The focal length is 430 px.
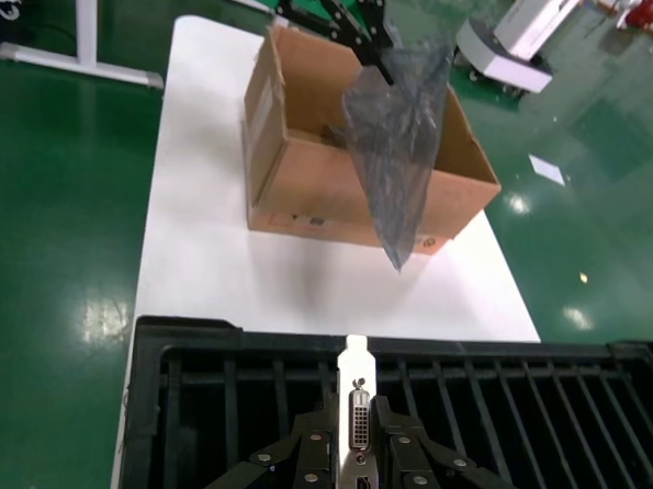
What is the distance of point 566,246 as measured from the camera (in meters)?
2.294

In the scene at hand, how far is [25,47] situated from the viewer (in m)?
1.506

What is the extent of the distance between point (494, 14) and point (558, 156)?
7.537ft

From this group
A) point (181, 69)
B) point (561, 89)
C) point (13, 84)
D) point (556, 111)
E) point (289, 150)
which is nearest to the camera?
point (289, 150)

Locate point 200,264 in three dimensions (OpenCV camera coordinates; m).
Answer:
(-0.151, 0.024, 0.516)

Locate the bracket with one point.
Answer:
(358,405)

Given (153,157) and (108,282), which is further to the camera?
(153,157)

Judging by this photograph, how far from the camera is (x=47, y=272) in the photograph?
1122mm

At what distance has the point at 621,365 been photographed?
0.494 meters

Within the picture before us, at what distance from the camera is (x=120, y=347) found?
1.089 metres

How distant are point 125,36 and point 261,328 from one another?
1821mm

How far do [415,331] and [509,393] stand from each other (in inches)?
7.04

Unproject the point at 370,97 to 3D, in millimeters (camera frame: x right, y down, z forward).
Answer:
(41, -139, 405)

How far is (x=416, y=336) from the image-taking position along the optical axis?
58.1 centimetres

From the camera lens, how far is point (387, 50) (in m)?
0.368

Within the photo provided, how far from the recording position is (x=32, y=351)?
1003mm

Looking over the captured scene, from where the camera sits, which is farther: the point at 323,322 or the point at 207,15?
the point at 207,15

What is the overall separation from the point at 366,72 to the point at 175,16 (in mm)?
2042
